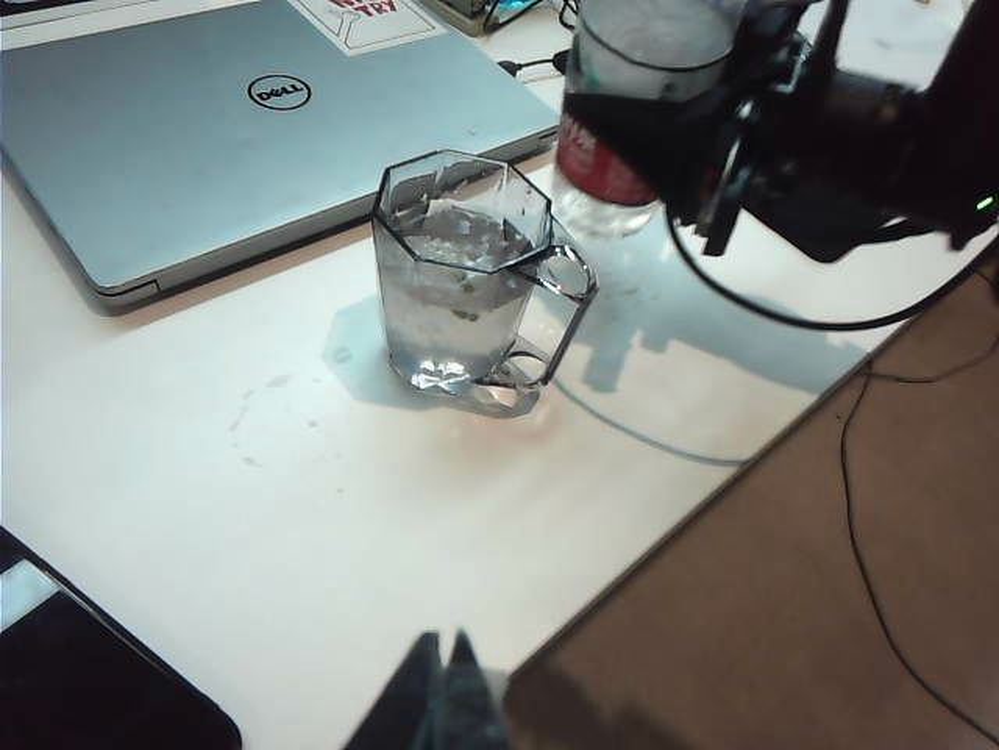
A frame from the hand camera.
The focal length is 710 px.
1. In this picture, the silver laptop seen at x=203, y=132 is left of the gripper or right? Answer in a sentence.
To center on the silver laptop seen at x=203, y=132, the arm must translate left.
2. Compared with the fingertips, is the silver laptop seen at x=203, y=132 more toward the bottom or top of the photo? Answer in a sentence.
The silver laptop seen at x=203, y=132 is nearer the top of the photo than the fingertips.
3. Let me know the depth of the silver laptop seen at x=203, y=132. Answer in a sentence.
The distance from the camera to the silver laptop seen at x=203, y=132 is 43.5 cm.
